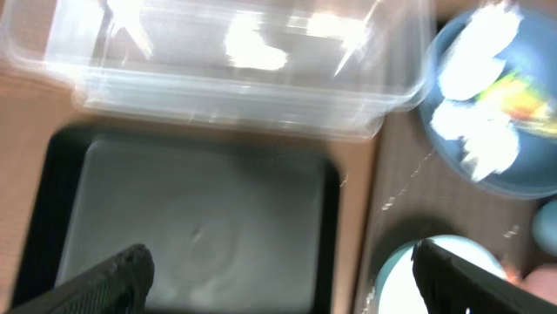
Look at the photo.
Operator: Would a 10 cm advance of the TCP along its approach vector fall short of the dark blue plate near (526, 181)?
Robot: yes
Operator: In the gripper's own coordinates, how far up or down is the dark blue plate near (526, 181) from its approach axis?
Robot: down 3.1 in
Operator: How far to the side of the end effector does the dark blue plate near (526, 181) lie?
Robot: right 10.2 in
